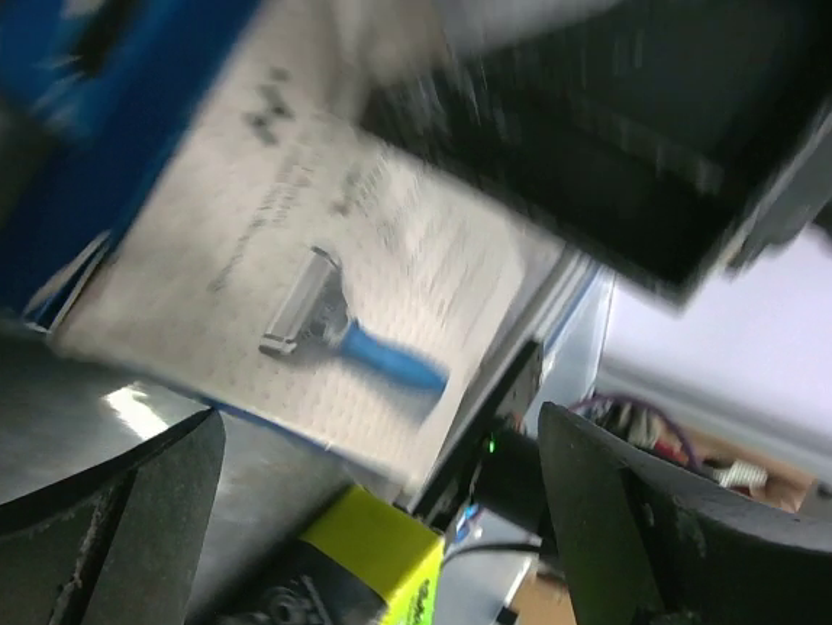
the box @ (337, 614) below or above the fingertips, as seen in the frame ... below
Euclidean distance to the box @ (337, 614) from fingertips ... 10.6 cm
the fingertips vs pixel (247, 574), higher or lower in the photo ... higher
